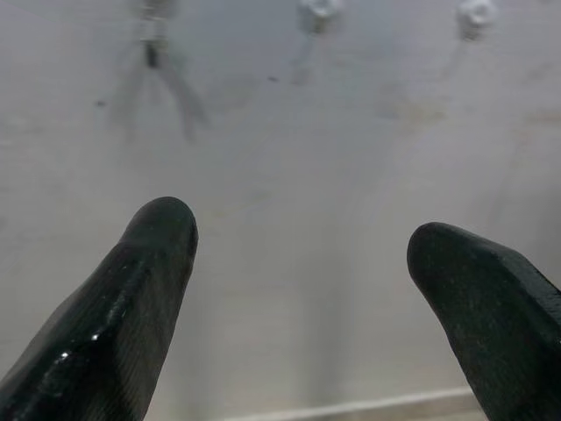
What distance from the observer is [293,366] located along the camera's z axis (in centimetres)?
80.7

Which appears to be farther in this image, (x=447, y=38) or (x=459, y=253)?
(x=447, y=38)

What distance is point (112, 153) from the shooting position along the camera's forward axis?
50.7 centimetres

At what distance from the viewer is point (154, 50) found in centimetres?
45.7

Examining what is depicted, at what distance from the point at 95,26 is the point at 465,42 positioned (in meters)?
0.523

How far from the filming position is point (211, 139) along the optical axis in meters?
0.529

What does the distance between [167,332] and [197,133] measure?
18.50 inches

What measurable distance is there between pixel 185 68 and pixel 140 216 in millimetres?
440

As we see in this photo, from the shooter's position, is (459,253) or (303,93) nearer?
(459,253)

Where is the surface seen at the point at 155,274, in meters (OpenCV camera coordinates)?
(-0.024, 0.013, 0.070)

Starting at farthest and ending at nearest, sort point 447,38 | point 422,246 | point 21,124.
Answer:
point 447,38 → point 21,124 → point 422,246

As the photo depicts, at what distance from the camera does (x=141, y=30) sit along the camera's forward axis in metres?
0.443

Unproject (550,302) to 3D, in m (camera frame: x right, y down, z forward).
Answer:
(0.049, 0.017, 0.062)

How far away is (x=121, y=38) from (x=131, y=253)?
0.464 meters

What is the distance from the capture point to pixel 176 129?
1.678ft

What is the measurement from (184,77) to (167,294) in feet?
1.512

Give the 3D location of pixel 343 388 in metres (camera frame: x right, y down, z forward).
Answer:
(0.162, 0.451, 0.879)

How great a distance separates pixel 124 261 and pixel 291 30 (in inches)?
19.15

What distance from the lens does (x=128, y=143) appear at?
1.660 ft

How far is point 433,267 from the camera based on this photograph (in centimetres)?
9.3

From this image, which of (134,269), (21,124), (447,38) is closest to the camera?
(134,269)

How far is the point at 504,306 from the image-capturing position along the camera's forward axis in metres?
0.066

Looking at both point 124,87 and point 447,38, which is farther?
point 447,38
